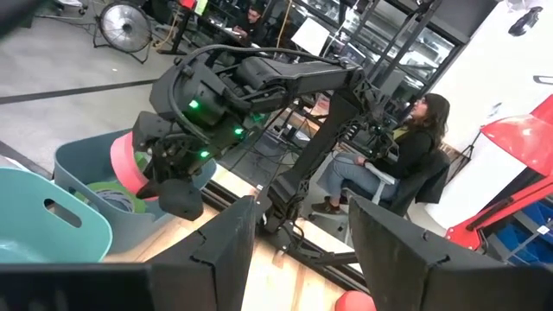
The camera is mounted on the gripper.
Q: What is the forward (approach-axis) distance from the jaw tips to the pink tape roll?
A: 0.270 m or so.
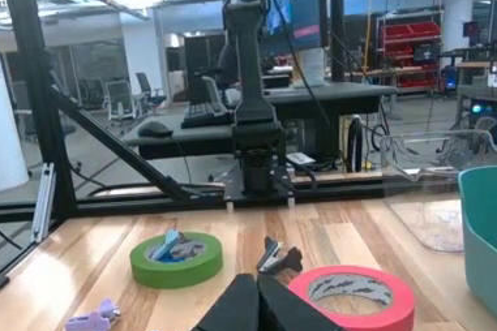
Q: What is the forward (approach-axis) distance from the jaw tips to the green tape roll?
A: 0.354 m or so.
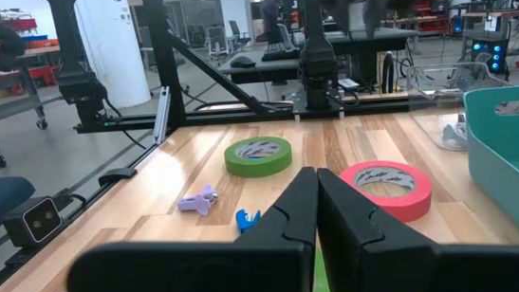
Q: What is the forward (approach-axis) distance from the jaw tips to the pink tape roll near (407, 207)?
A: 0.208 m or so.
